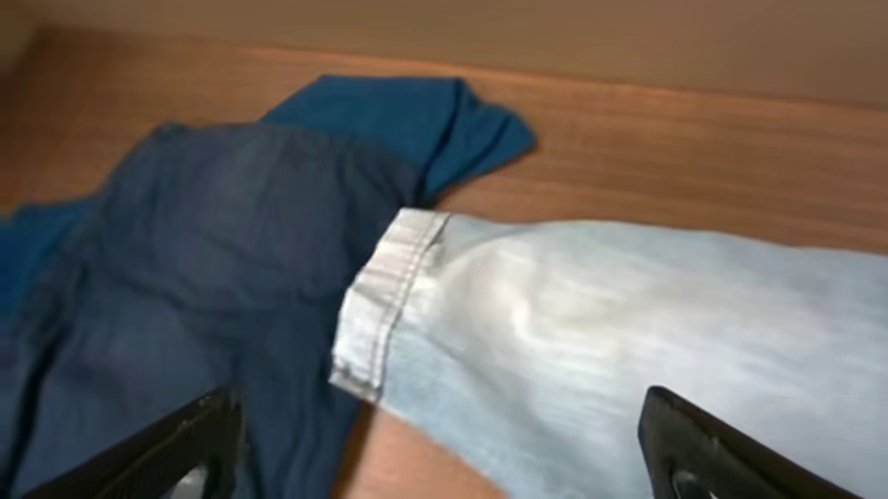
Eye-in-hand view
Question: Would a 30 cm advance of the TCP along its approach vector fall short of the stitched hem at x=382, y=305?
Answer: no

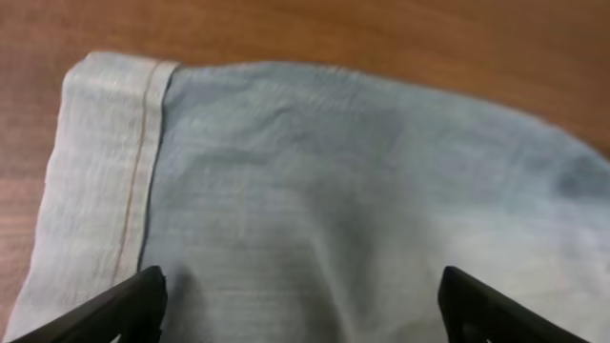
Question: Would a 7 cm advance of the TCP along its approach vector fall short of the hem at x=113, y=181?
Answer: no

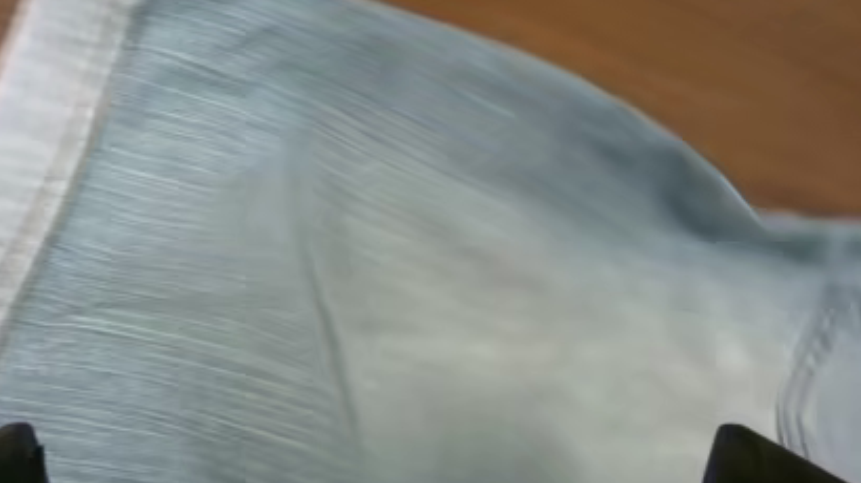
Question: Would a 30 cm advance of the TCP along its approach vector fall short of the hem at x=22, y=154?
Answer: no

